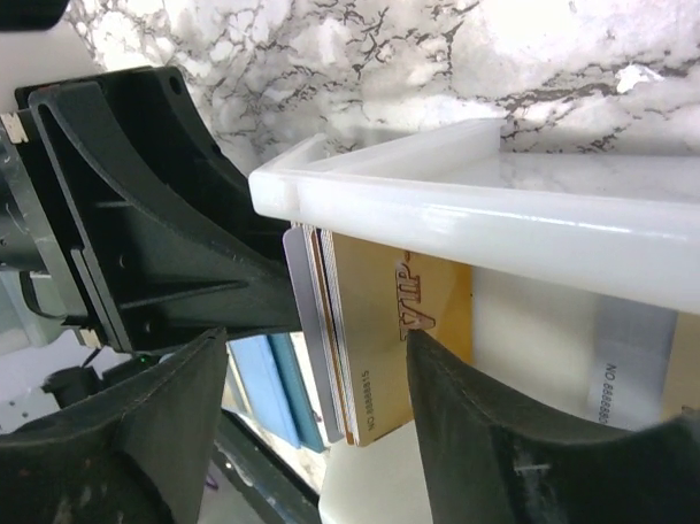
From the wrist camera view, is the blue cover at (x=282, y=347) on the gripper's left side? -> Yes
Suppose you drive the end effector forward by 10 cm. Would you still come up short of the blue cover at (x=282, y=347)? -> No
